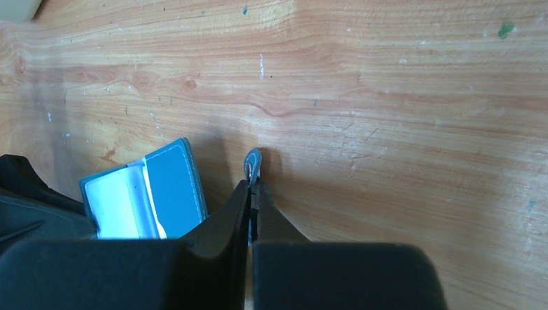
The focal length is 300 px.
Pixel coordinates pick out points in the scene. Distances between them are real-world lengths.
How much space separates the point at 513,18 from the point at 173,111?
0.536 feet

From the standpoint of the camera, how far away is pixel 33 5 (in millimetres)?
257

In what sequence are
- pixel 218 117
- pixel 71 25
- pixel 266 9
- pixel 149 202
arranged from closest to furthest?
1. pixel 266 9
2. pixel 218 117
3. pixel 149 202
4. pixel 71 25

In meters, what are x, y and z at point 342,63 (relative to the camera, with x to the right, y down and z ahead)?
(0.028, -0.037, 0.122)

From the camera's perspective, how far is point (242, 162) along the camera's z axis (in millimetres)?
159

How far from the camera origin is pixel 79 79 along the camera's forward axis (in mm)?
248

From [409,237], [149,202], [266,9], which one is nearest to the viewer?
[409,237]

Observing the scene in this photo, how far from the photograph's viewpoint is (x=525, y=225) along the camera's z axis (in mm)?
97

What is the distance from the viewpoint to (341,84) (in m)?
0.12

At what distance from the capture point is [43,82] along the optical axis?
290 mm

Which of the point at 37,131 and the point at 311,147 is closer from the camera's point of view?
the point at 311,147

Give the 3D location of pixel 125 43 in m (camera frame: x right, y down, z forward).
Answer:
(-0.103, -0.077, 0.204)

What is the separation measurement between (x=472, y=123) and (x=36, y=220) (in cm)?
26.8

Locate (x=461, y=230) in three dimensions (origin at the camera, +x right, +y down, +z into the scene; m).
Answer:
(0.065, 0.026, 0.107)

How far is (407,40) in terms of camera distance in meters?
0.11

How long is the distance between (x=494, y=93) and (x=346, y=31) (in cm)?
5.6

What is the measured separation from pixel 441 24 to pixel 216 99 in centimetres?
10.8

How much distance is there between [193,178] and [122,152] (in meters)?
0.10

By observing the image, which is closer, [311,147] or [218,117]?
[311,147]

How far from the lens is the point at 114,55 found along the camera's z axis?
213 millimetres

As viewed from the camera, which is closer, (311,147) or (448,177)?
(448,177)

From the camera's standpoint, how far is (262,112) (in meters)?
0.15

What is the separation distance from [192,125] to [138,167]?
1.94 inches
